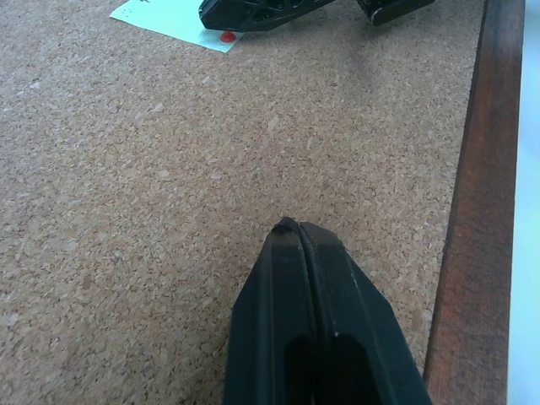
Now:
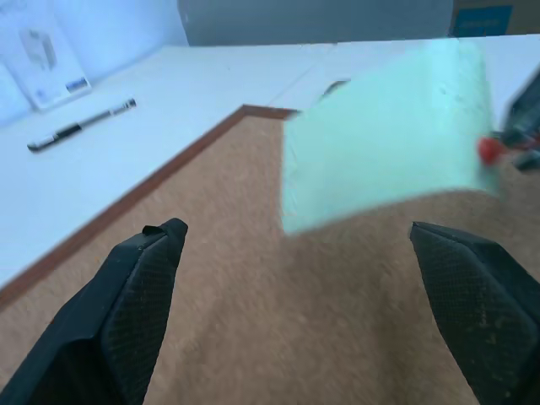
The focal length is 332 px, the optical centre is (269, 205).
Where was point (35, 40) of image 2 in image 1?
out of view
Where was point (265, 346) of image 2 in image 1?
[110, 210]
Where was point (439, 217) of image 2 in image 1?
[345, 54]
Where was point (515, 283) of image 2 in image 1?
on the gripper
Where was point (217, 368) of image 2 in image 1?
[40, 242]
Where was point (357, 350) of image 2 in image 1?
[229, 206]
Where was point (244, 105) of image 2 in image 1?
out of view
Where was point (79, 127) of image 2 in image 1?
out of view
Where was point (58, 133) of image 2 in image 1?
out of view
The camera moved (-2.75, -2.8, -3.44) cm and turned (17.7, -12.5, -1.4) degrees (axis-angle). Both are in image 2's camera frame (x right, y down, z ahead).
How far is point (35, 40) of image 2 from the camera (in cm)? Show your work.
Same point in image 1: out of view, so can't triangulate
Depth by eye ≈ 48.1 cm
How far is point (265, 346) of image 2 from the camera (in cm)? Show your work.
Same point in image 1: (110, 210)
Lens distortion: small
Without the rotation = (110, 210) rotated by (-17.7, 12.5, 1.4) degrees = (185, 309)
Shift in x = 185 - 265 = -80 px
Pixels from centre = 185 - 269 = -84 px
Depth = (focal length · move right - pixels from centre · move ahead) / shift = (332 · (-2.75) - (-84) · (-3.44)) / (-80) = (-913 - 288.96) / (-80) = -1201.96 / (-80) = 15.0 cm
